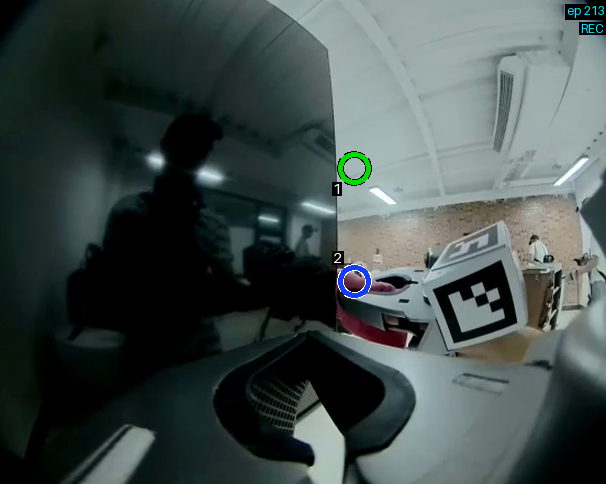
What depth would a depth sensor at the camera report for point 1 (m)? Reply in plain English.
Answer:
Around 2.96 meters.
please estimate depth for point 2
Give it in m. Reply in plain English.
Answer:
Around 0.20 meters.
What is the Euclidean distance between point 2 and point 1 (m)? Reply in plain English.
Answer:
Close to 3.25 meters.
